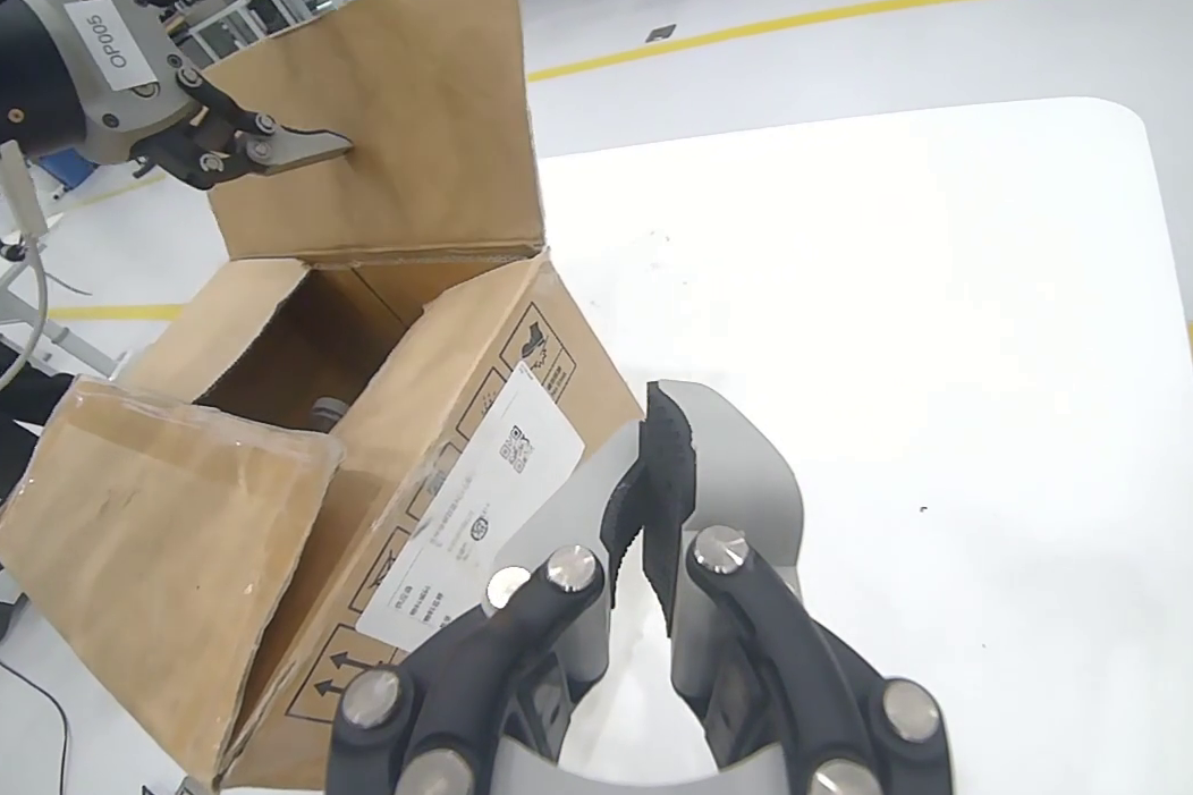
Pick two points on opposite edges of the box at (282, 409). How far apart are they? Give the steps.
Real size ≈ 30.4 cm
Edges: (76, 650), (528, 123)
Apparent size = sqrt((528 - 76)^2 + (650 - 123)^2) = 694 px
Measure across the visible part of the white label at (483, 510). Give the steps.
Real size ≈ 13.9 cm
Edges: (393, 646), (555, 403)
Apparent size = sqrt((555 - 393)^2 + (646 - 403)^2) = 292 px
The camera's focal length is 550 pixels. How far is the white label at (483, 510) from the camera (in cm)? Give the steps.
Depth = focal length * real size / apparent size = 550 * 13.9 / 292 = 26.2 cm
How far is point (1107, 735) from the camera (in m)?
0.213
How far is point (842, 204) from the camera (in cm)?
43.4
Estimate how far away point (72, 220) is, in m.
4.265
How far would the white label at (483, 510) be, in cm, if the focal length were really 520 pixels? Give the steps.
Depth = focal length * real size / apparent size = 520 * 13.9 / 292 = 24.8 cm
